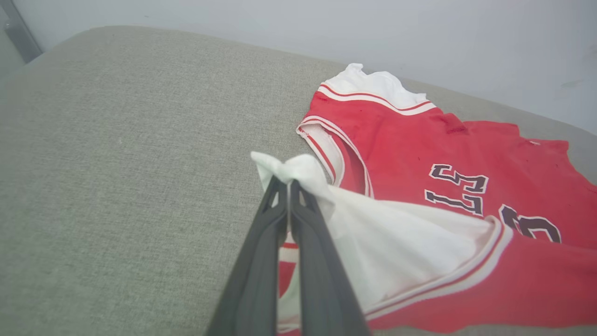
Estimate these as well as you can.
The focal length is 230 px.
The camera depth at the spot at <53, 60> is 28 cm.
From the lens, the spot at <53, 183> is about 17 cm away.
The Euclidean distance from the spot at <284, 107> to the spot at <445, 31> measures 48 cm.
Relative to the camera, the spot at <445, 31> sits at a depth of 51 cm.
A string stretched from the spot at <53, 60> to the spot at <382, 74> would measure 46 cm.
